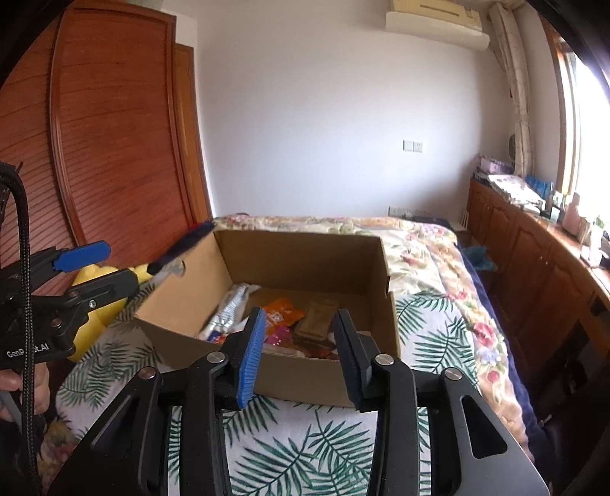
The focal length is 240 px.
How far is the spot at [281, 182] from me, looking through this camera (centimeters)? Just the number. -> 205.6
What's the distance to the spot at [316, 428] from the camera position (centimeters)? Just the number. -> 22.2
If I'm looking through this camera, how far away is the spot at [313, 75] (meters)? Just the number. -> 1.489
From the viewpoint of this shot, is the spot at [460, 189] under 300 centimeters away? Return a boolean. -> True
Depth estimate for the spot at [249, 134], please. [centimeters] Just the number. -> 187.0
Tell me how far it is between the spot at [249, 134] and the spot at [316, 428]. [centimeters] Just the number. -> 212.8
